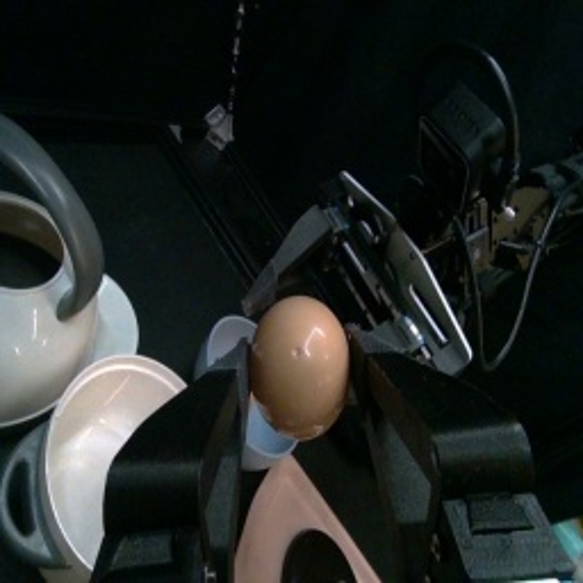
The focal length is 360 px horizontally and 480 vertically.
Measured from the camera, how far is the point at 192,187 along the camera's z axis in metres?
0.555

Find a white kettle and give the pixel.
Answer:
[46,251]

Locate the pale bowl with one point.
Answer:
(101, 456)

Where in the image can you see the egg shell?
[299,365]

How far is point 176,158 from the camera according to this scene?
0.557m
